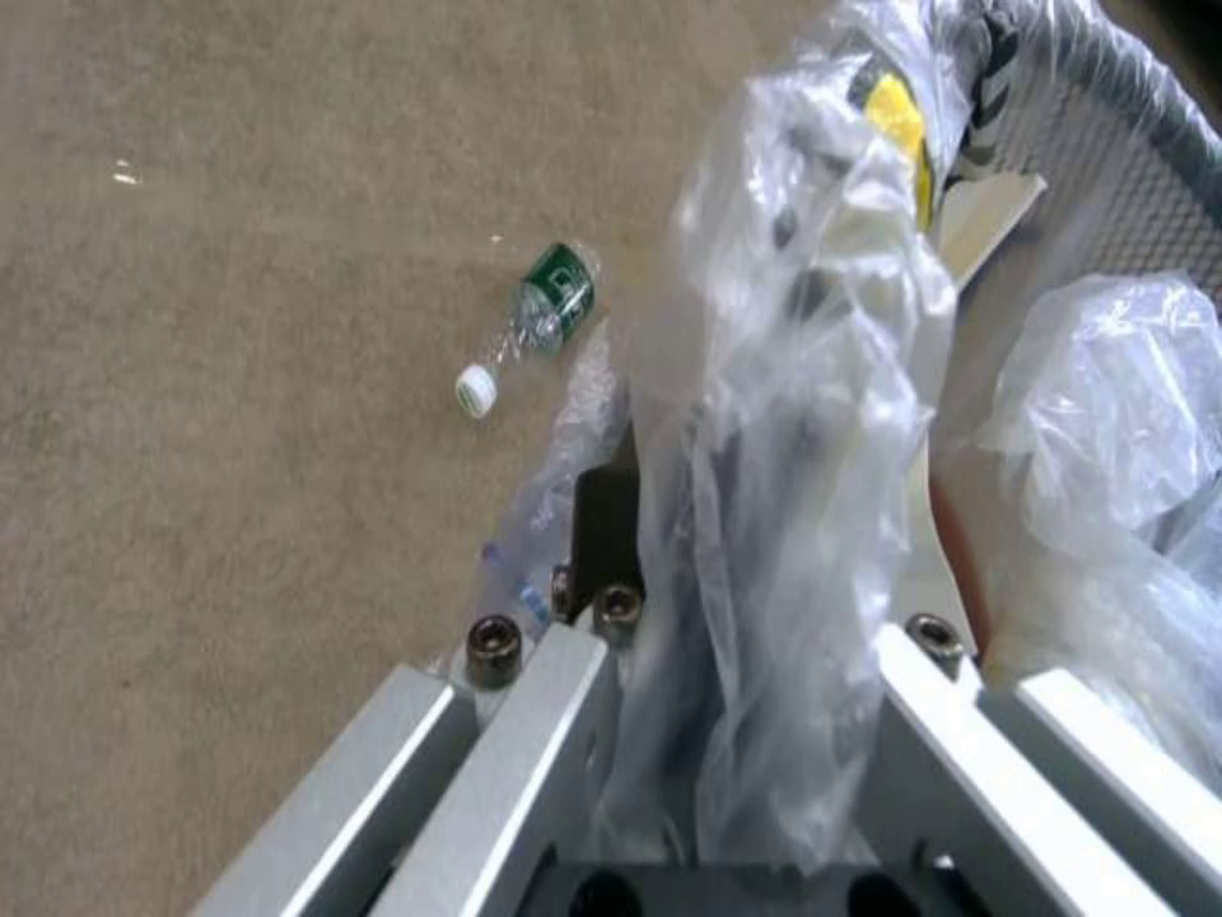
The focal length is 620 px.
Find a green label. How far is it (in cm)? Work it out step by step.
Position in the image: (558, 275)
Endpoints: (548, 300), (588, 272)
Span in the image = √((588 − 548)² + (300 − 272)²) = 49 px
Physical span ≈ 4.5 cm
Distance = focal length × physical span ÷ span in the image = 620 × 4.5 ÷ 49 = 56.9 cm
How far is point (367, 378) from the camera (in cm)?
50.2
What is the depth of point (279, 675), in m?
0.412
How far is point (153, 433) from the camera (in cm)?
43.5
